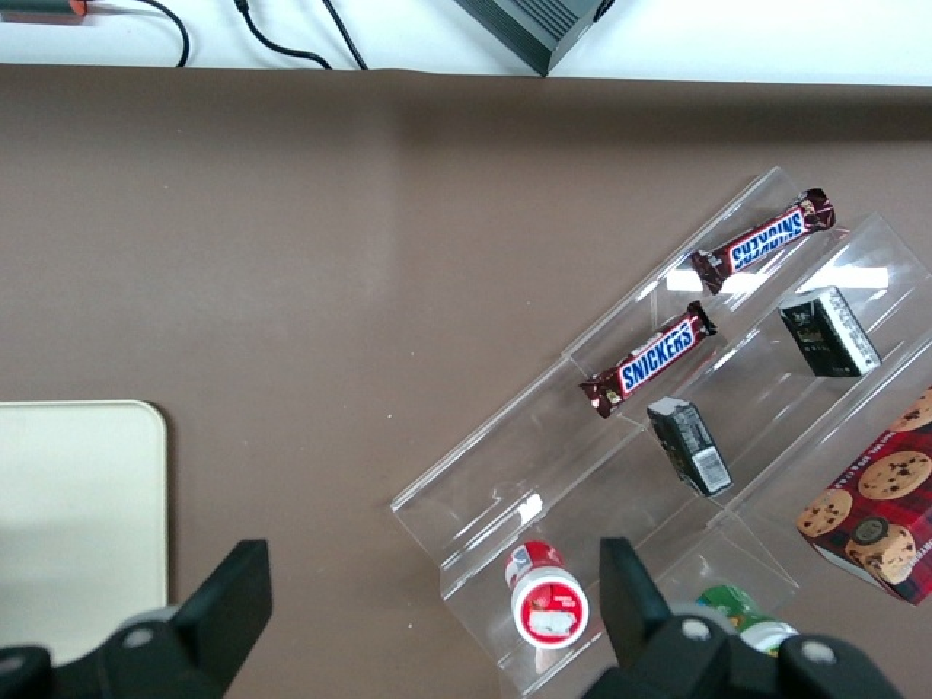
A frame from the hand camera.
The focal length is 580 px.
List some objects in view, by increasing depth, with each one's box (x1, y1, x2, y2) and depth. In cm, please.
1. red white bottle: [505, 540, 590, 649]; 38.8 cm
2. chocolate candy bar: [647, 396, 732, 497]; 43.7 cm
3. chocolate candy bar: [779, 287, 881, 377]; 44.9 cm
4. chocolate candy bar: [580, 301, 718, 418]; 52.0 cm
5. chocolate candy bar: [690, 189, 836, 294]; 56.2 cm
6. clear plastic tray: [393, 170, 932, 696]; 59.4 cm

